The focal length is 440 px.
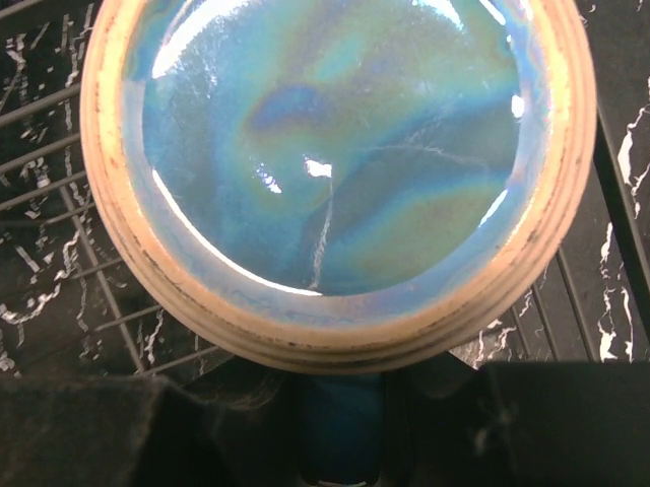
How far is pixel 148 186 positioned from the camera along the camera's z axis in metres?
0.069

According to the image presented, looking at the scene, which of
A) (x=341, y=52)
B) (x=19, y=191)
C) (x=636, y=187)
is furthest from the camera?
(x=19, y=191)

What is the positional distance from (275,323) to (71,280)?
0.234 metres

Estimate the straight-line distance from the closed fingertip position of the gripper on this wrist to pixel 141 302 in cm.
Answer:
14.9

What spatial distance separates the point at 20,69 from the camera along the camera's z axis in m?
0.249

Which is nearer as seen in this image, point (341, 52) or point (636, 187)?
point (341, 52)

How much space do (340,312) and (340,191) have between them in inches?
0.73

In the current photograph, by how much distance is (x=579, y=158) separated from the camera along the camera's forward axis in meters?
0.065

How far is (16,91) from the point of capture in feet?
0.822

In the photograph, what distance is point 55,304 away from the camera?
0.260m

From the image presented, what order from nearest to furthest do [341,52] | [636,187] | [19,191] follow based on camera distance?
[341,52]
[636,187]
[19,191]

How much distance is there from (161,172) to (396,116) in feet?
0.120

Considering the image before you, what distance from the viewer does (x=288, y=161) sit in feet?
0.219

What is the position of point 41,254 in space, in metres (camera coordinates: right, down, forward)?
(-0.162, 0.006, 0.258)

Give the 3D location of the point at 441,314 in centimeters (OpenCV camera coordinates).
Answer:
(1.8, 1.1, 6.8)

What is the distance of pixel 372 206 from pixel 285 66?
0.024 metres

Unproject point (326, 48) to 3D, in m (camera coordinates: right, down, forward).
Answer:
(0.000, -0.029, 0.065)

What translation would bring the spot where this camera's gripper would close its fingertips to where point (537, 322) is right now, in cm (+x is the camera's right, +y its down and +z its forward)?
(11.7, 2.4, 8.6)

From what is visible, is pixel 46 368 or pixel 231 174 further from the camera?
pixel 46 368

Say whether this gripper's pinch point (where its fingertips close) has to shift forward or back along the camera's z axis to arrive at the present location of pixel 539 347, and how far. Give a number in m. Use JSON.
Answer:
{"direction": "back", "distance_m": 0.051}

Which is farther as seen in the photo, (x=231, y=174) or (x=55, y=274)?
(x=55, y=274)

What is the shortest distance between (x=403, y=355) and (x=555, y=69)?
49 millimetres

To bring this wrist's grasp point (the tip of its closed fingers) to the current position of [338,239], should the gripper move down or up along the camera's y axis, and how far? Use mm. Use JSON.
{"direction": "up", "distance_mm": 20}

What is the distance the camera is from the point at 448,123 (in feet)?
0.210

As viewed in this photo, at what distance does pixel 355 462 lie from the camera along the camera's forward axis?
0.296 feet

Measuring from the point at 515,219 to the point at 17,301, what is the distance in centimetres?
28.8

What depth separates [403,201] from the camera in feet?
0.216
